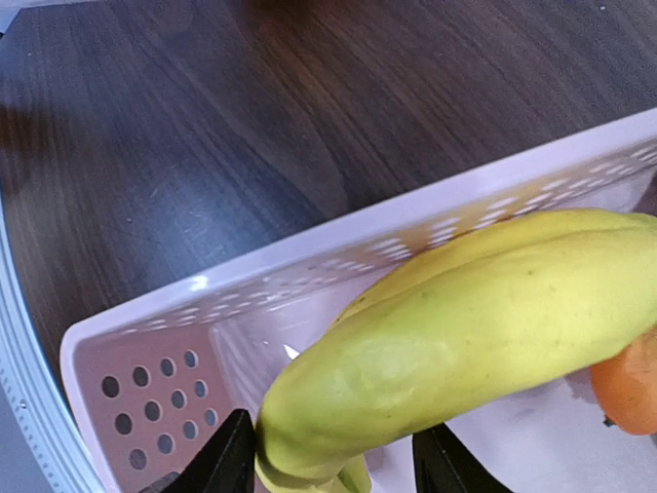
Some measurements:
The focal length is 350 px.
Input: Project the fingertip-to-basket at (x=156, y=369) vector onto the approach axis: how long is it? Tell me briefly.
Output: The basket at (x=156, y=369): 2.8 centimeters.
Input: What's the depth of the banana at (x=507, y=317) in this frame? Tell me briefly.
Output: Maybe 6.1 centimeters.
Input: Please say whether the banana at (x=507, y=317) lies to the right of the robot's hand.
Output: Yes.
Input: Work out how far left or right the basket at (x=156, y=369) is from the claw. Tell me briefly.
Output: Approximately 7.3 centimeters to the left.
